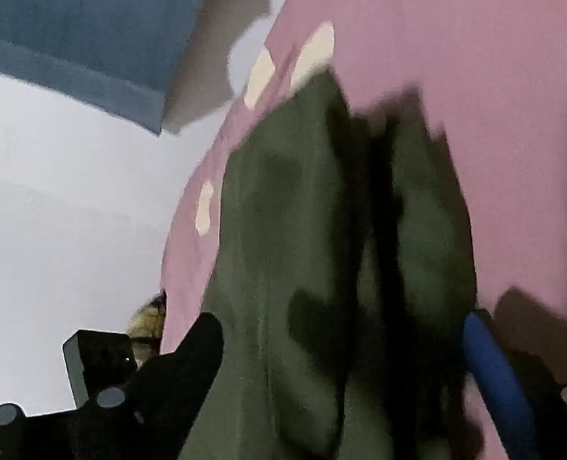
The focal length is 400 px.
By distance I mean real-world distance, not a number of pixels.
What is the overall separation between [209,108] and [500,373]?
98.0 centimetres

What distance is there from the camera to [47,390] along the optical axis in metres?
1.102

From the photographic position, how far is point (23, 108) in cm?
98.0

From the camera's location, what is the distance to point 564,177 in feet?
0.346

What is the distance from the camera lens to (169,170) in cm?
119.8

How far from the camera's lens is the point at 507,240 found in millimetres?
126

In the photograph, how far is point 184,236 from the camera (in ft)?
2.764

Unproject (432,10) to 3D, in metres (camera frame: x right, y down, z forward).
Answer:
(0.081, -0.126, 0.194)

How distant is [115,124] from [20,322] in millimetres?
745

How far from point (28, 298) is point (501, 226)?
144.9cm

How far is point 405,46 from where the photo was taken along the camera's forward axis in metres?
0.214

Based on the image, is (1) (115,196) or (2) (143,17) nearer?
(2) (143,17)

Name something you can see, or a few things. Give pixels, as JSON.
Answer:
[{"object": "garment", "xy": [293, 313]}]

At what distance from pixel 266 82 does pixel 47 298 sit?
3.782 feet

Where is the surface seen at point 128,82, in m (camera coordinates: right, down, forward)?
(-0.346, -0.312, 0.795)

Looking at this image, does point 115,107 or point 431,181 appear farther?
point 115,107

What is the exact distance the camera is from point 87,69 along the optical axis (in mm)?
758

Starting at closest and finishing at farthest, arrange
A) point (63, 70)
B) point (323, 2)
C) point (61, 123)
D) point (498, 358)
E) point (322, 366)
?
point (498, 358)
point (322, 366)
point (323, 2)
point (63, 70)
point (61, 123)
